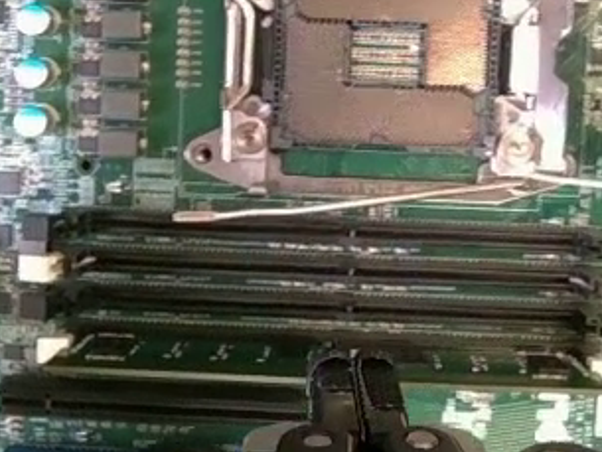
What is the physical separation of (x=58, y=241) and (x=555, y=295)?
5.19 inches

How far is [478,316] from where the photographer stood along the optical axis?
210mm

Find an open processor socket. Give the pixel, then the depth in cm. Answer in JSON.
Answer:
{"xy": [377, 66], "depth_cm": 20.2}

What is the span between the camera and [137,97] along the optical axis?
0.20 metres

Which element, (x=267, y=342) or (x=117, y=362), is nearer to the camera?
(x=117, y=362)

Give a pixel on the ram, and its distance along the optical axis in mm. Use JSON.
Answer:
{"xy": [182, 352], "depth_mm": 202}

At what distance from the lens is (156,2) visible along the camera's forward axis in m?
0.20

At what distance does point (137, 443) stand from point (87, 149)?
83 millimetres

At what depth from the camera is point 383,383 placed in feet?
0.46

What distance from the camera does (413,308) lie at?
210 mm

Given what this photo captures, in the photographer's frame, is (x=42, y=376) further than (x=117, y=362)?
Yes

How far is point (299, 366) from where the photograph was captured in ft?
0.67

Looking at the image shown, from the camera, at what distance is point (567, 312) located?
0.21 m

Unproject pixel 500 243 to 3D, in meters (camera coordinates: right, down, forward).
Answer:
(0.053, 0.004, 0.207)

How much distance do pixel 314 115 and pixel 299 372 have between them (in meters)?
0.07

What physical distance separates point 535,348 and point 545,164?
5.0 cm

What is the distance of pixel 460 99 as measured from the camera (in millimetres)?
202

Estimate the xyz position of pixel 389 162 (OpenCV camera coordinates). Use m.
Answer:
(0.024, -0.017, 0.206)
